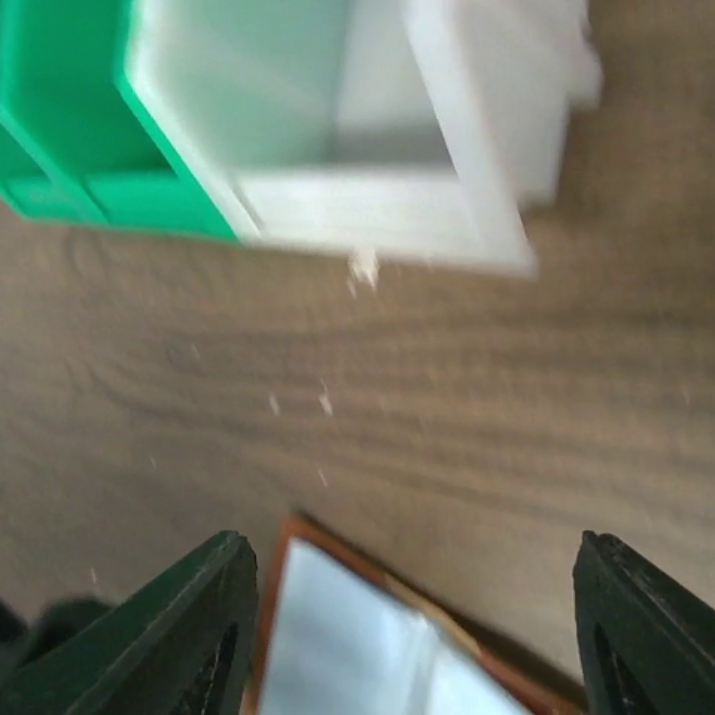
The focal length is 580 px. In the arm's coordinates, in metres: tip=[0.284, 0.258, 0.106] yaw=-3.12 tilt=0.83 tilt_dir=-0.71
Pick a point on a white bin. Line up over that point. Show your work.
White bin: at (395, 127)
Where the gripper would land: (614, 500)
Offset right in the image ≈ -0.073 m
Offset up in the image ≈ 0.128 m
Image right, in the arm's axes = (cos(yaw), sin(yaw)) = (cos(-3.12), sin(-3.12)) = (-1.000, -0.022)
Image up, in the arm's axes = (-sin(yaw), cos(yaw)) = (0.022, -1.000)
Move = offset right × image right + offset up × image up = -0.073 × (-1.000, -0.022) + 0.128 × (0.022, -1.000) = (0.076, -0.126) m
Goal = tip + move = (0.284, 0.258) + (0.076, -0.126) = (0.360, 0.132) m
Distance to move = √(0.076² + (-0.126)²) = 0.147 m
Lined up to begin with (within 0.02 m)? 0.147 ≥ 0.02, so no
